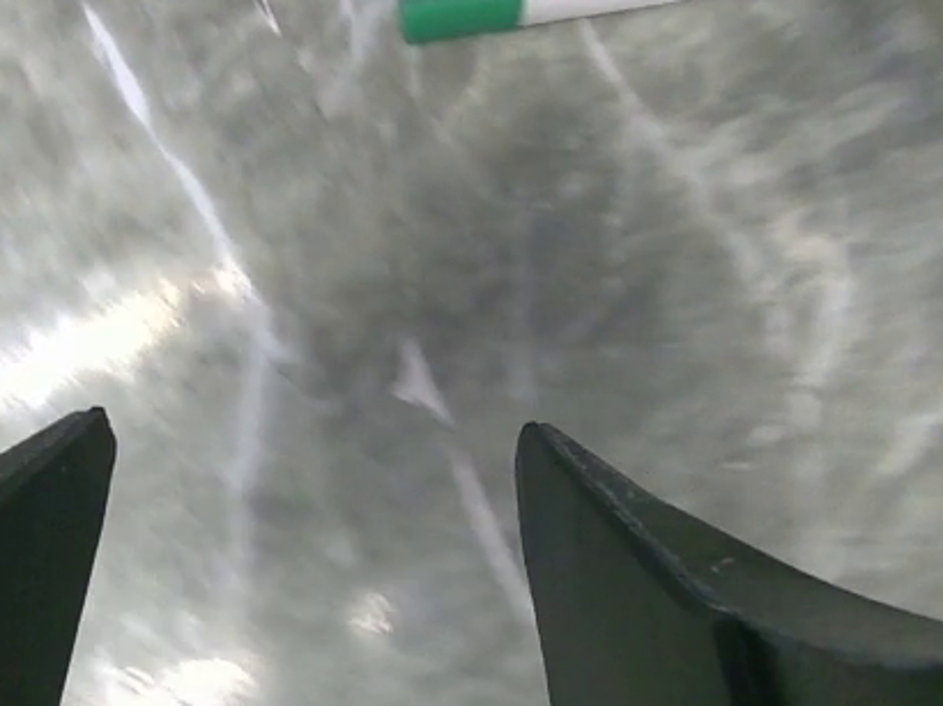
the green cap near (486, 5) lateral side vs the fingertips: right
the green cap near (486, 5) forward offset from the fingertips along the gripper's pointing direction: 5in
